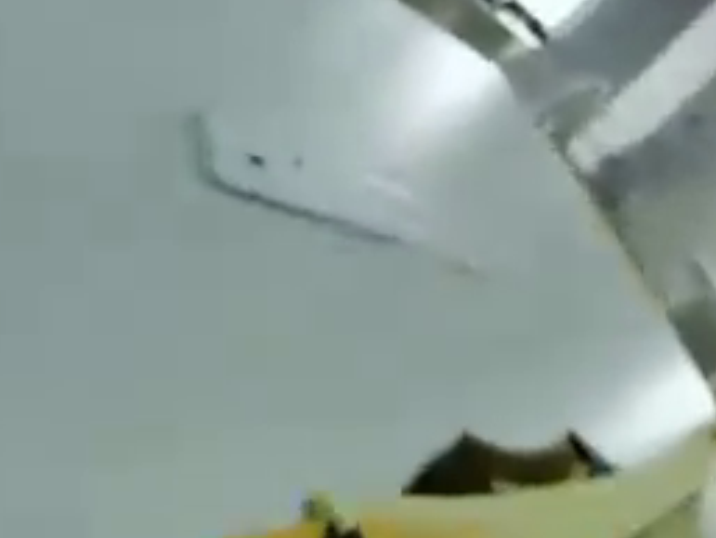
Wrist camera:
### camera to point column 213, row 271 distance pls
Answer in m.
0.222

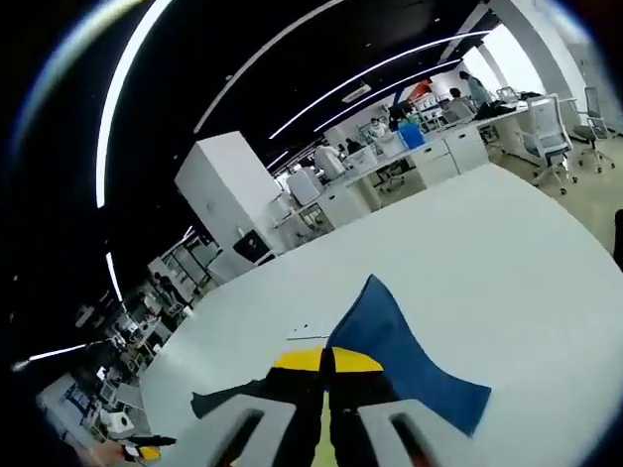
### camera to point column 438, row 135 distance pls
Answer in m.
1.775

